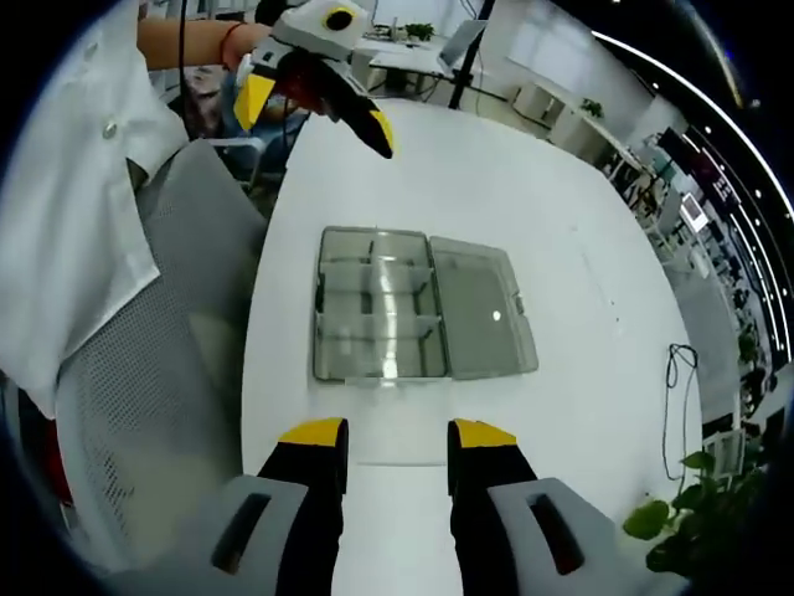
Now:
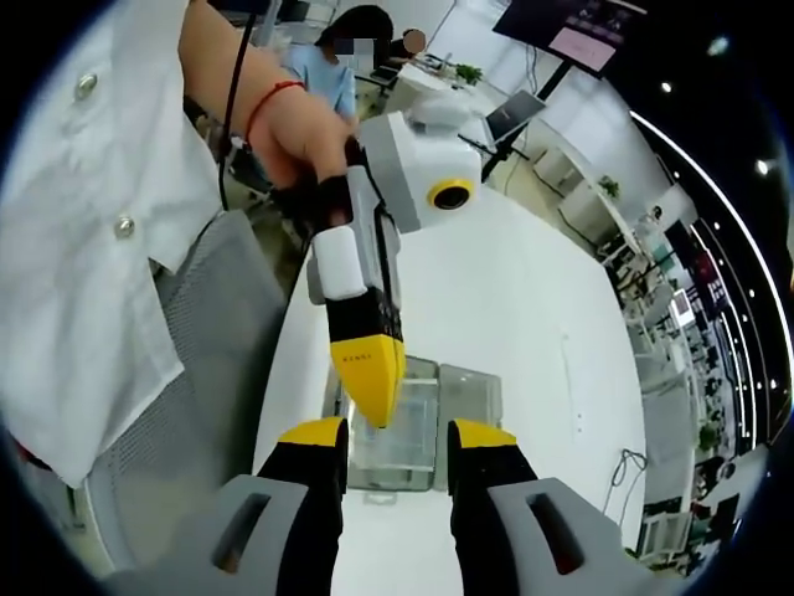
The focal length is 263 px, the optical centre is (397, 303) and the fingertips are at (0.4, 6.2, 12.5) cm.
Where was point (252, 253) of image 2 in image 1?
[223, 177]
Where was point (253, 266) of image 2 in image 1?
[226, 187]
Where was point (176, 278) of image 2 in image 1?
[153, 193]
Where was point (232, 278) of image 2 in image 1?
[205, 195]
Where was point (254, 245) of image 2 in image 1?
[225, 170]
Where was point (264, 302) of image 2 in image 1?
[242, 221]
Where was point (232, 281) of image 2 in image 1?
[205, 197]
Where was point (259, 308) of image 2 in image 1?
[238, 227]
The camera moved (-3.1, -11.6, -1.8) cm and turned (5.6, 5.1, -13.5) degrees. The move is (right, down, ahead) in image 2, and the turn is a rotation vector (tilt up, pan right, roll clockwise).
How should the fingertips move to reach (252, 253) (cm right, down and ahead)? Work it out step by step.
In image 1: (223, 177)
Lens distortion: too large to triangulate
Estimated depth ≈ 24.0 cm
Right of the camera ≈ -15.1 cm
Down from the camera ≈ -5.2 cm
From the fingertips = (right, down, depth) − fingertips = (-15.1, -5.2, 24.0) − (0.4, 6.2, 12.5) = (-15.5, -11.4, 11.5) cm
Between the fingers? no
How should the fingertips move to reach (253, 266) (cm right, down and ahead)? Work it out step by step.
In image 1: (226, 187)
Lens distortion: too large to triangulate
Estimated depth ≈ 24.6 cm
Right of the camera ≈ -15.2 cm
Down from the camera ≈ -4.0 cm
From the fingertips = (right, down, depth) − fingertips = (-15.2, -4.0, 24.6) − (0.4, 6.2, 12.5) = (-15.6, -10.2, 12.1) cm
Between the fingers? no
